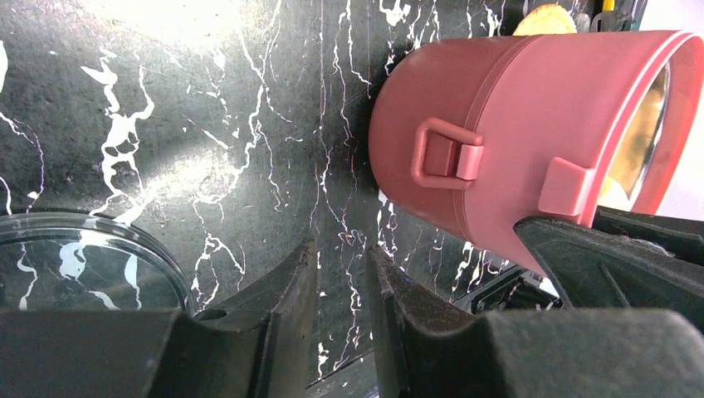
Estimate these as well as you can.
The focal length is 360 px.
Q: From the camera's point of view, which is nearer: pixel x=521, y=61 or pixel x=349, y=366?
Options: pixel x=521, y=61 | pixel x=349, y=366
A: pixel x=521, y=61
Q: From the camera's point of view, which is nearer: pixel x=264, y=230 or pixel x=193, y=127?
Options: pixel x=264, y=230 | pixel x=193, y=127
A: pixel x=193, y=127
Q: From the camera's point of view, which is nearer: pixel x=334, y=136 or the bowl at x=83, y=269?
Options: pixel x=334, y=136 | the bowl at x=83, y=269
A: the bowl at x=83, y=269
Q: From the camera's point of view, which is nearer: pixel x=534, y=158 or pixel x=462, y=55?
Options: pixel x=534, y=158 | pixel x=462, y=55
A: pixel x=534, y=158
Q: Estimate the real-world distance between the bowl at x=83, y=269 and pixel x=534, y=158.
Options: 56.2 inches | 9.2 inches | 30.8 inches | 16.8 inches
A: 9.2 inches
Q: How far does pixel x=462, y=55 sit from pixel x=193, y=127?
Options: 6.4 inches | 10.2 inches | 16.2 inches
A: 6.4 inches
